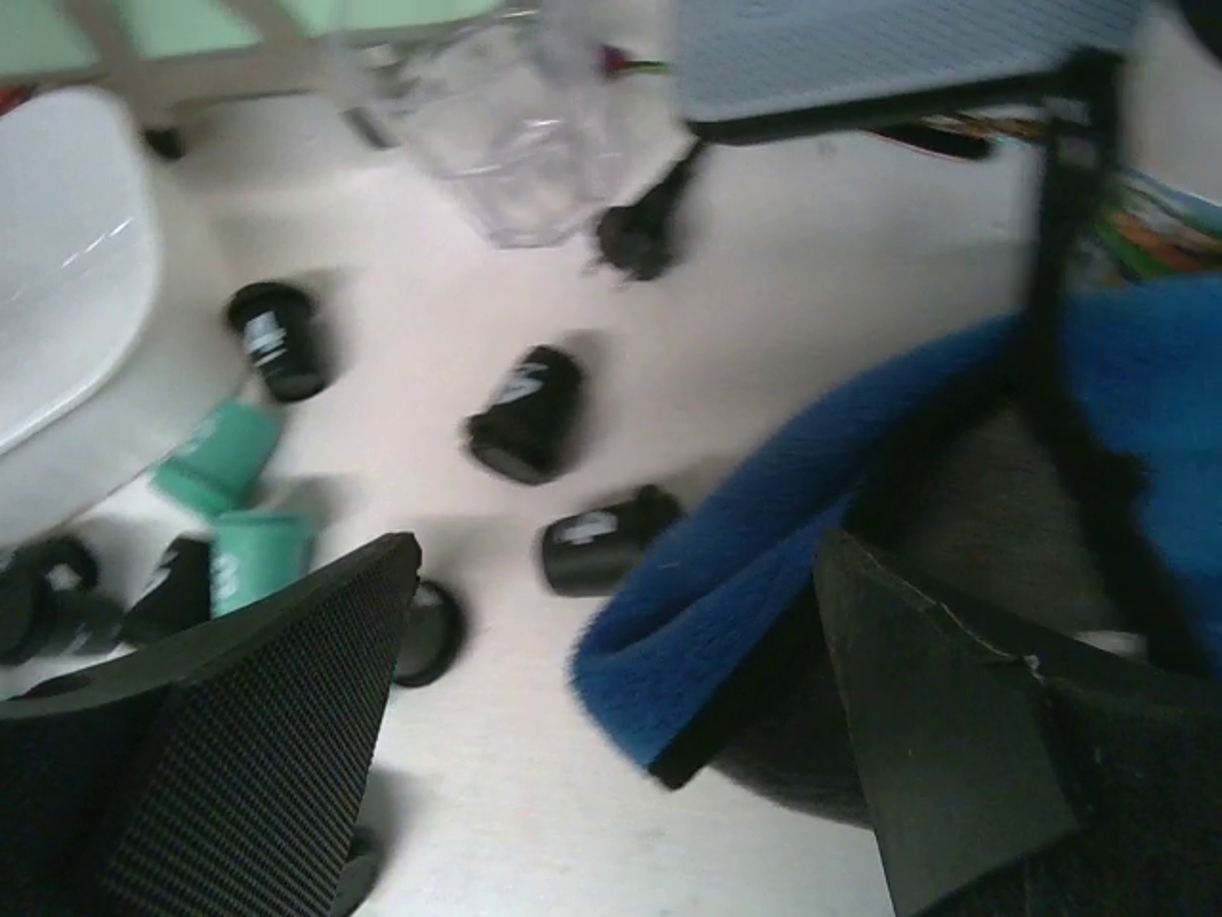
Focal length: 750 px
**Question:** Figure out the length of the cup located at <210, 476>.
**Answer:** 0.044 m

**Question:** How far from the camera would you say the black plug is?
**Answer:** 0.263 m

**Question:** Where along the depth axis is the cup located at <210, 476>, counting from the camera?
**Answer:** 0.276 m

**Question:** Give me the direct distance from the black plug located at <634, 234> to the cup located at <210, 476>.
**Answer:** 0.179 m

